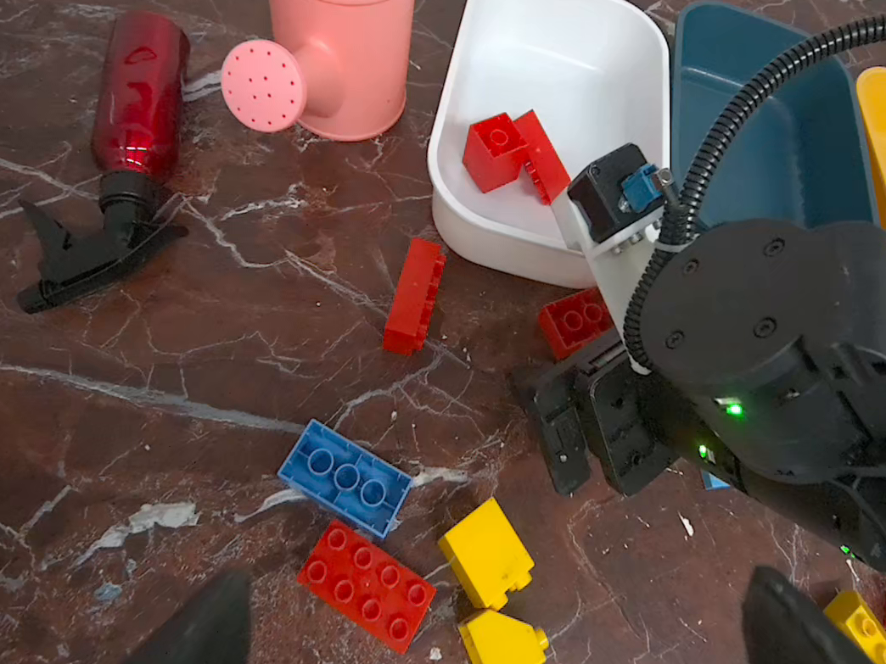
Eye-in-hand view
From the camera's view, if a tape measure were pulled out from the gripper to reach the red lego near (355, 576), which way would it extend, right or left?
Left
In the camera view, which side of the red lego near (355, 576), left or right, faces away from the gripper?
Left
